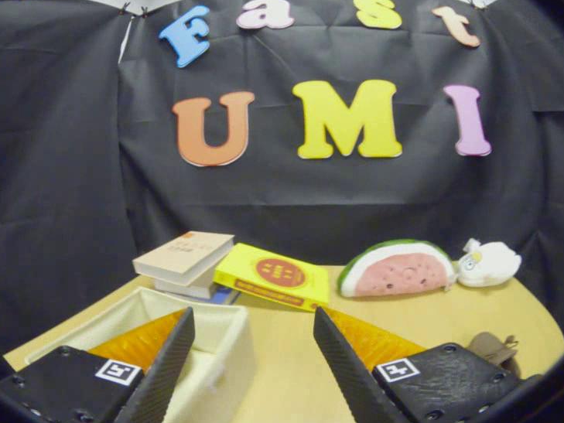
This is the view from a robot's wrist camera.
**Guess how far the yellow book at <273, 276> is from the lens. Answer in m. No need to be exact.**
0.55 metres

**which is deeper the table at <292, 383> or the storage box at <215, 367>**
The table

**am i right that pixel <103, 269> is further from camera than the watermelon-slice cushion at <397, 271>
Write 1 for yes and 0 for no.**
1

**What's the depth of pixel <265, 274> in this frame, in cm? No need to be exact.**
55 centimetres

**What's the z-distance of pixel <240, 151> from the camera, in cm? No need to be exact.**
87 centimetres

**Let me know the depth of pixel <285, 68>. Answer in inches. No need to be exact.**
30 inches

